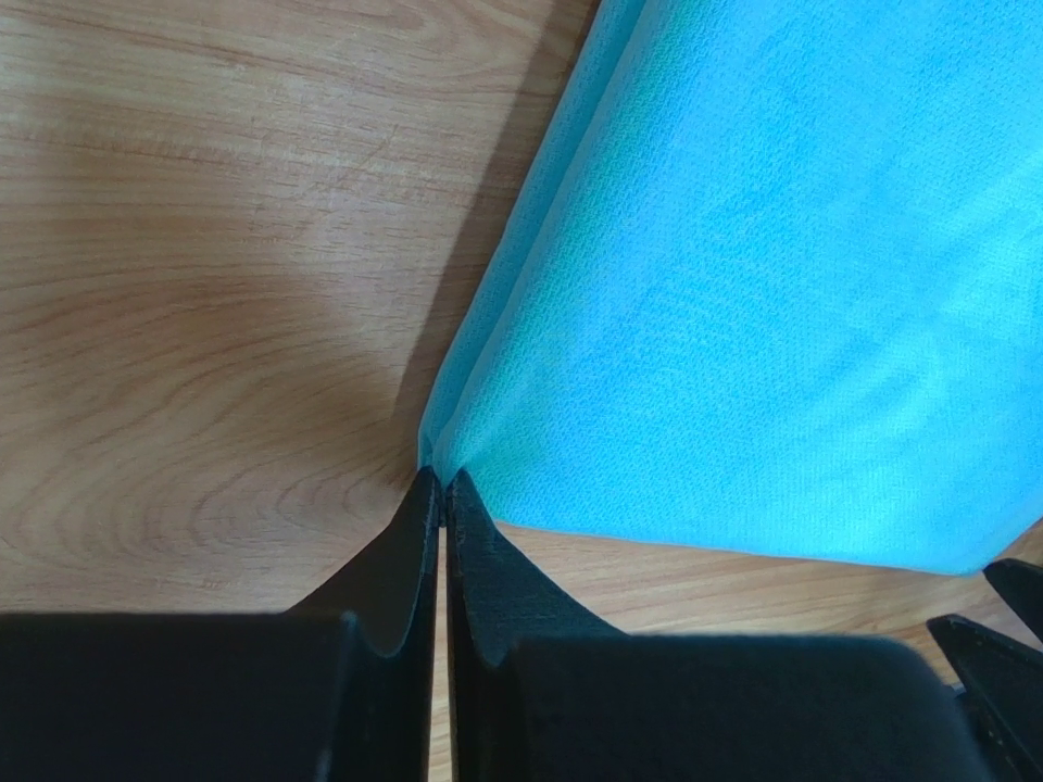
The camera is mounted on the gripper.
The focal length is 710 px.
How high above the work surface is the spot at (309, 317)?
Its height is 0.000 m.
